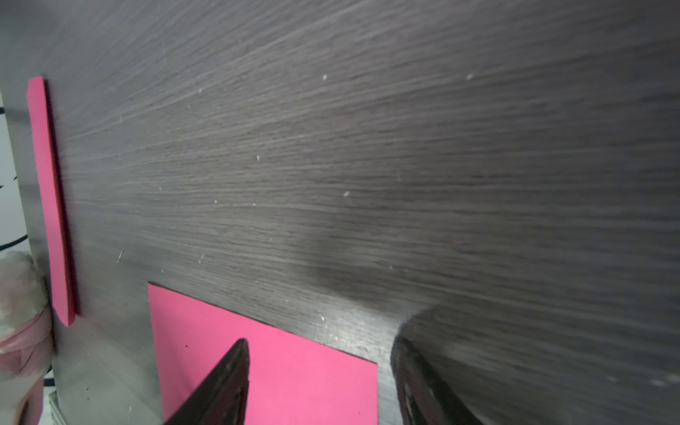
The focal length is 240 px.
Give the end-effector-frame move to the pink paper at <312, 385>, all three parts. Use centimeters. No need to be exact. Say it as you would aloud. One centimetre left, four centimetres down, one centimetre forward
